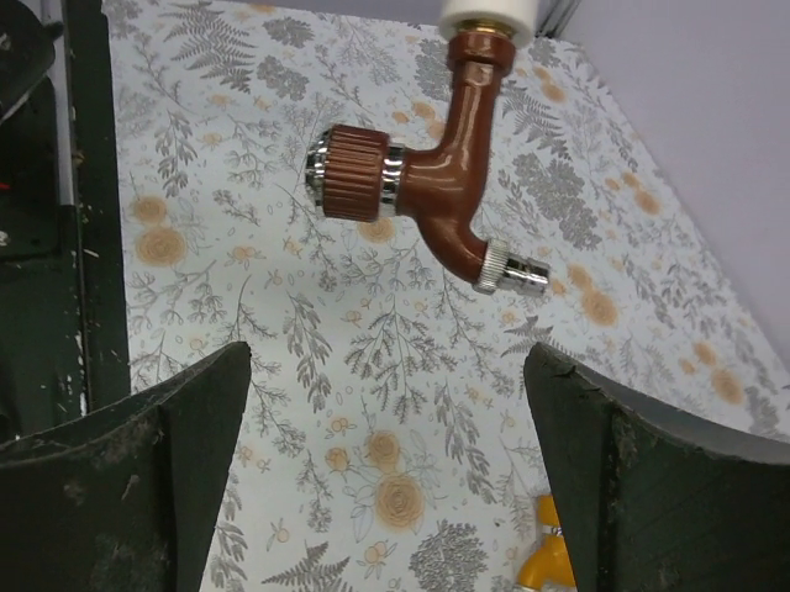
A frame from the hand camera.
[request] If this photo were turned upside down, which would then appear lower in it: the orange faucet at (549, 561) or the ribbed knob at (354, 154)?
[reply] the ribbed knob
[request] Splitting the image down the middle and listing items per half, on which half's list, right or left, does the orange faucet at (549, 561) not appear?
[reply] left
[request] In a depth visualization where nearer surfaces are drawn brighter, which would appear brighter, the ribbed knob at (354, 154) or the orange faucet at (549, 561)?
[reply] the ribbed knob
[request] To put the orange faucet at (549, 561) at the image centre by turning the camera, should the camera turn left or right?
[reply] right
